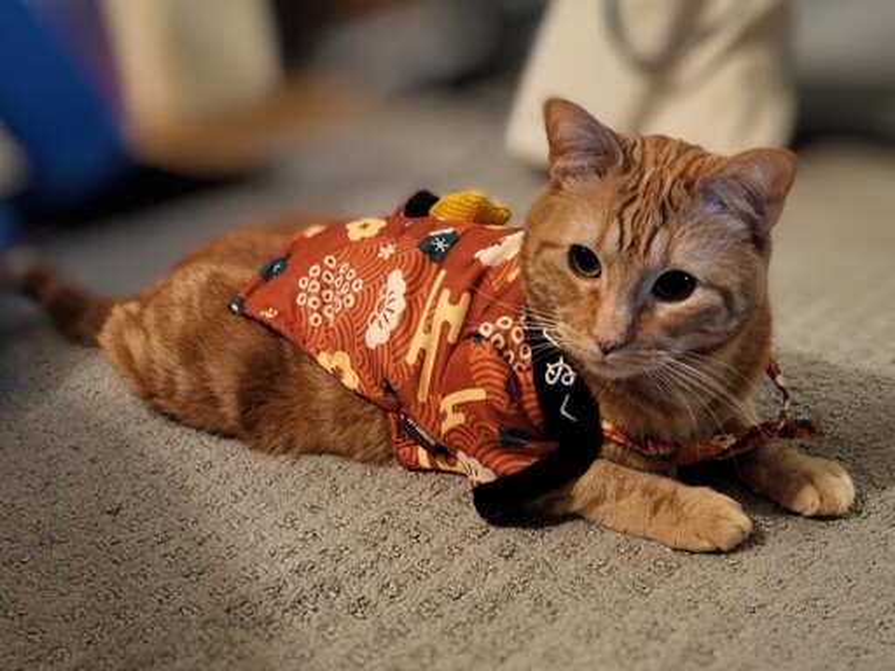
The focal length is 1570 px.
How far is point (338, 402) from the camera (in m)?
0.73
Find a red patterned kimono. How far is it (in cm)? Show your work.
Pixel: (457, 352)
Edge pixels: (278, 257), (808, 435)
Span in pixels = √((808 - 278)² + (435 - 257)²) = 559 px
Real span ≈ 25.0 cm
Distance from the camera = focal length × real span / span in pixels = 1570 × 25.0 / 559 = 70.2 cm
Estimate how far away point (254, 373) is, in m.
0.74
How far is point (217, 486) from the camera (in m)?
0.73
